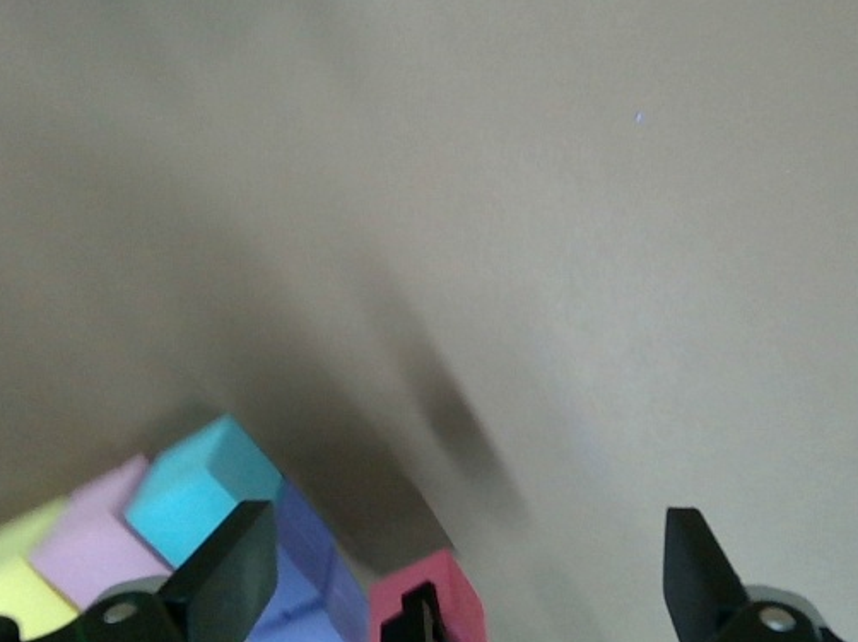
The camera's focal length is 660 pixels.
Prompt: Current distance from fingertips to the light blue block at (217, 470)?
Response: Distance from the fingertips to the light blue block at (217, 470): 28.1 cm.

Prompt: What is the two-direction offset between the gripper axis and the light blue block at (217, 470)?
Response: In the gripper's own frame, pointing the fingers straight at the light blue block at (217, 470) calls for a shift of 16.4 cm to the left and 6.3 cm down.

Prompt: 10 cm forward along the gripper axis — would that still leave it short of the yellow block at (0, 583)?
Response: yes

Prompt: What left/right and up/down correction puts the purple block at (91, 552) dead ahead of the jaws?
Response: The lateral and vertical move bringing the gripper in line with the purple block at (91, 552) is 23.8 cm to the left and 11.1 cm down.

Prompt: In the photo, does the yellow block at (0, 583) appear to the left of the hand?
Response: yes

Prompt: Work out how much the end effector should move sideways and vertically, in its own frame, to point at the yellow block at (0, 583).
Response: Aligning the claw with the yellow block at (0, 583) in the gripper's own frame takes 29.2 cm to the left and 13.0 cm down.

